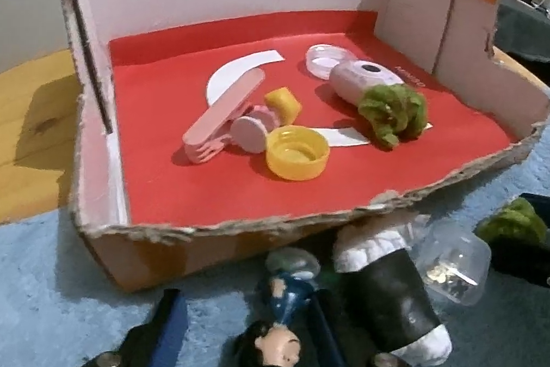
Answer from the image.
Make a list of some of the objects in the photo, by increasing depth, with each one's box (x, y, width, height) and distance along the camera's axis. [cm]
black and white roll: [334, 215, 118, 151], 11.1 cm
clear plastic lid: [415, 220, 76, 85], 12.9 cm
pink hair clip: [183, 68, 82, 96], 16.0 cm
yellow bottle cap: [265, 126, 65, 55], 16.1 cm
clear plastic cup: [306, 44, 50, 36], 25.1 cm

